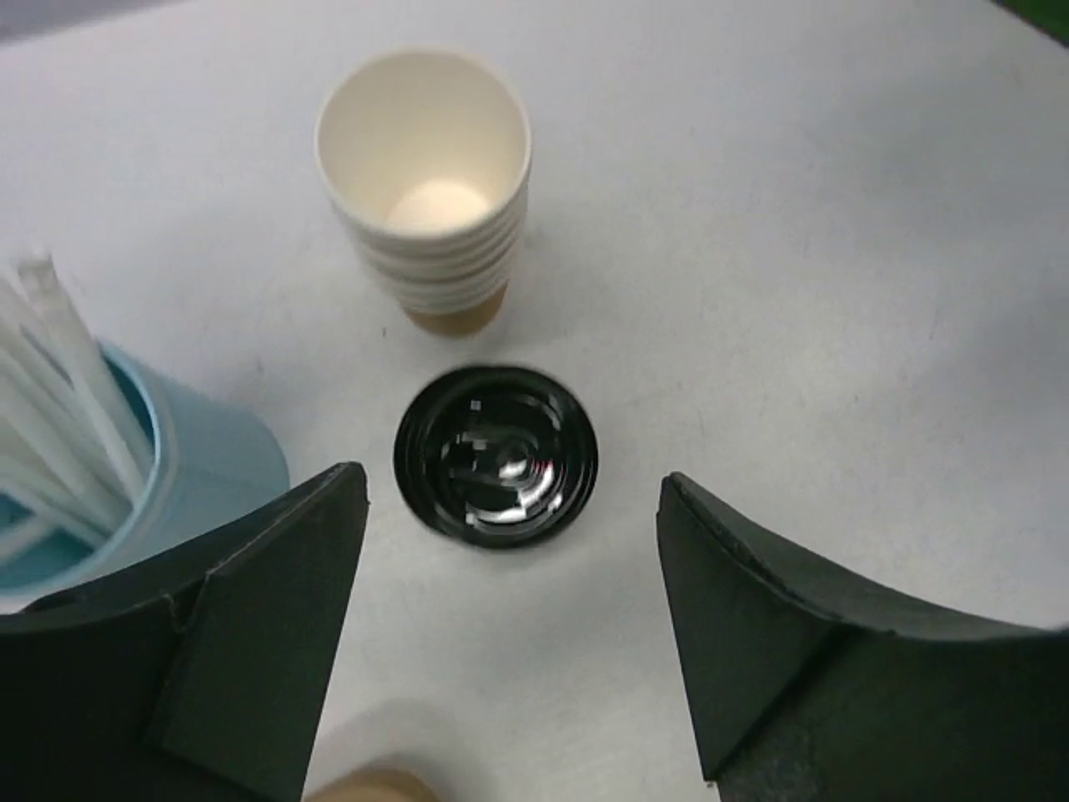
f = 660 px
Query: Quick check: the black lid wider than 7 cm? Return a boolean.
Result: true
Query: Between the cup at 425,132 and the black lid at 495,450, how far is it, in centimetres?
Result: 15.0 cm
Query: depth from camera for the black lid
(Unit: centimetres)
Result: 32.3 cm
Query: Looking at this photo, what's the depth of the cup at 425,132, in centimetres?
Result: 29.2 cm
